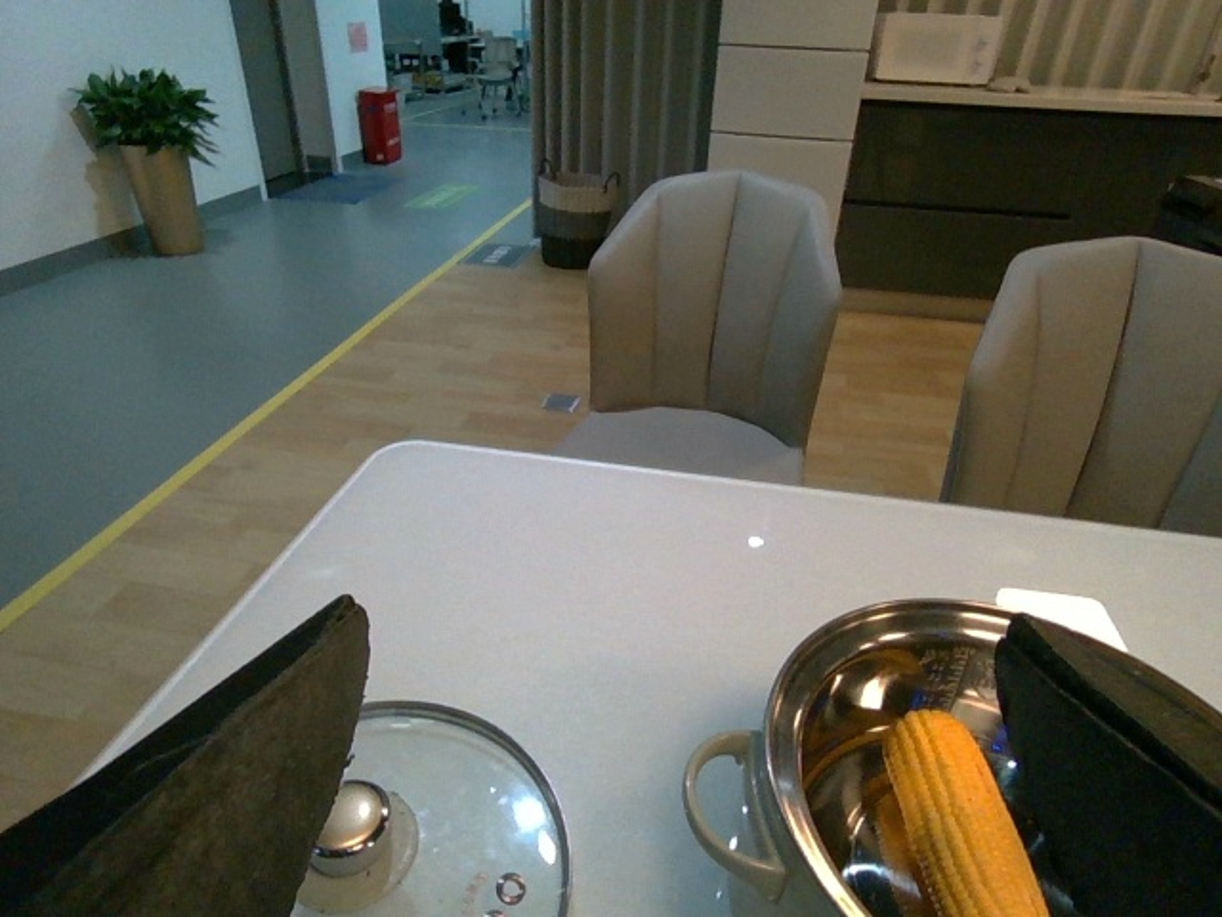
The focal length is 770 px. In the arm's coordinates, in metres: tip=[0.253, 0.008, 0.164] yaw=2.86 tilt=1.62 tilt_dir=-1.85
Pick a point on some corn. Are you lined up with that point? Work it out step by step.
Corn: pixel (961, 830)
Where the gripper would land if it went straight down: below the image
Offset right in the image ≈ 0.149 m
Offset up in the image ≈ 0.138 m
Image right, in the arm's axes = (cos(yaw), sin(yaw)) = (cos(2.86), sin(2.86)) = (-0.961, 0.278)
Image up, in the arm's axes = (-sin(yaw), cos(yaw)) = (-0.278, -0.961)
Move = offset right × image right + offset up × image up = 0.149 × (-0.961, 0.278) + 0.138 × (-0.278, -0.961) = (-0.182, -0.091) m
Target = tip + move = (0.253, 0.008) + (-0.182, -0.091) = (0.071, -0.083) m
Distance to move = √((-0.182)² + (-0.091)²) = 0.203 m
Lined up (within 0.02 m)? 0.203 ≥ 0.02, so no
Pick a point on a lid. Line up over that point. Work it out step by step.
Lid: pixel (472, 801)
Where the gripper would land if it went straight down: below the image
Offset right in the image ≈ -0.085 m
Offset up in the image ≈ 0.246 m
Image right, in the arm's axes = (cos(yaw), sin(yaw)) = (cos(2.86), sin(2.86)) = (-0.961, 0.278)
Image up, in the arm's axes = (-sin(yaw), cos(yaw)) = (-0.278, -0.961)
Move = offset right × image right + offset up × image up = -0.085 × (-0.961, 0.278) + 0.246 × (-0.278, -0.961) = (0.013, -0.260) m
Target = tip + move = (0.253, 0.008) + (0.013, -0.260) = (0.266, -0.252) m
Distance to move = √(0.013² + (-0.260)²) = 0.260 m
Lined up before moving (within 0.02 m)? 0.260 ≥ 0.02, so no
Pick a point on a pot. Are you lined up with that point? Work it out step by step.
Pot: pixel (804, 854)
Where the gripper would land if it went straight down: below the image
Offset right in the image ≈ 0.077 m
Offset up in the image ≈ 0.124 m
Image right, in the arm's axes = (cos(yaw), sin(yaw)) = (cos(2.86), sin(2.86)) = (-0.961, 0.278)
Image up, in the arm's axes = (-sin(yaw), cos(yaw)) = (-0.278, -0.961)
Move = offset right × image right + offset up × image up = 0.077 × (-0.961, 0.278) + 0.124 × (-0.278, -0.961) = (-0.108, -0.098) m
Target = tip + move = (0.253, 0.008) + (-0.108, -0.098) = (0.145, -0.090) m
Distance to move = √((-0.108)² + (-0.098)²) = 0.146 m
Lined up (within 0.02 m)? 0.146 ≥ 0.02, so no
